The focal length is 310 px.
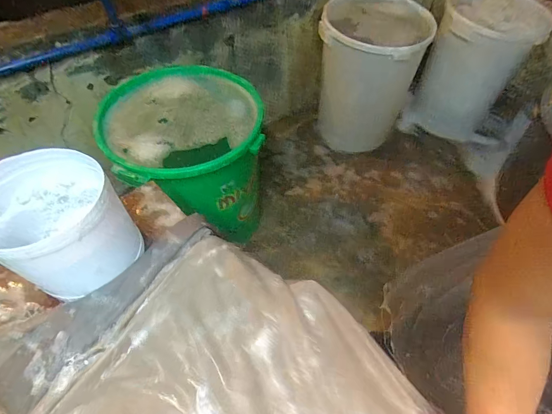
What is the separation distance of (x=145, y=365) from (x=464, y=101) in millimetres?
1717

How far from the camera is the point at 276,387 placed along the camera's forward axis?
410mm

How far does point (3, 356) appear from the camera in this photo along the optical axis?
0.423 meters

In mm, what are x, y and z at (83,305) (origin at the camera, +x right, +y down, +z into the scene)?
(-260, 136, 438)

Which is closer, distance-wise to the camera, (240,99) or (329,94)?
(240,99)

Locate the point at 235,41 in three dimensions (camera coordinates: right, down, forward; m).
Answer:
(-0.153, -0.644, 1.313)

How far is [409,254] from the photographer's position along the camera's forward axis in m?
1.231

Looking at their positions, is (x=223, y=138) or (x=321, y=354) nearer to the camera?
(x=321, y=354)

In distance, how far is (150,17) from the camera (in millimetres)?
1090

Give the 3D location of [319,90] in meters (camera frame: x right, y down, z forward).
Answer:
(0.223, -0.574, 1.621)

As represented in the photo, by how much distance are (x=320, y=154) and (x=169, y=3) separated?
829 mm

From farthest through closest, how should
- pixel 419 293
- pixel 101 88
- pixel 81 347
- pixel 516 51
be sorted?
pixel 516 51 → pixel 101 88 → pixel 419 293 → pixel 81 347

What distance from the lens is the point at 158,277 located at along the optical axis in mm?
480

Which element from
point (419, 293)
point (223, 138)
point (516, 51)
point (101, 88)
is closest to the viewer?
point (419, 293)

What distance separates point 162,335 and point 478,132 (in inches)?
71.49

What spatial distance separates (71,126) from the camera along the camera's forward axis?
1.163m

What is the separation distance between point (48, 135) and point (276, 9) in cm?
94.4

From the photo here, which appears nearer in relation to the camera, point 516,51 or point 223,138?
point 223,138

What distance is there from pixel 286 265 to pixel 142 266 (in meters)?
0.747

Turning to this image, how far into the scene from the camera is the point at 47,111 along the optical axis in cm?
108.8

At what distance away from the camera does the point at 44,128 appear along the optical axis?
1.126 metres

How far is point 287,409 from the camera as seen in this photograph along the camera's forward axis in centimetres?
39.5

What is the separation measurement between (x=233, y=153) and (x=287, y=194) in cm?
61.1
